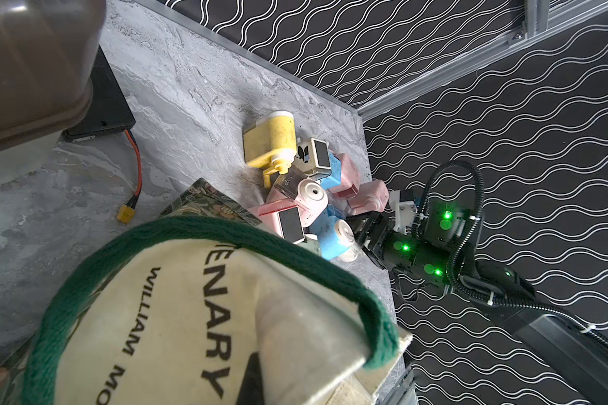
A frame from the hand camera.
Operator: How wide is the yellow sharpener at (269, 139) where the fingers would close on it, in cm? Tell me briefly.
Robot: The physical width of the yellow sharpener at (269, 139) comes out to 8.9 centimetres.
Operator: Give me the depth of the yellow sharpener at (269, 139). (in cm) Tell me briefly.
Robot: The range from the camera to the yellow sharpener at (269, 139) is 40.2 centimetres.
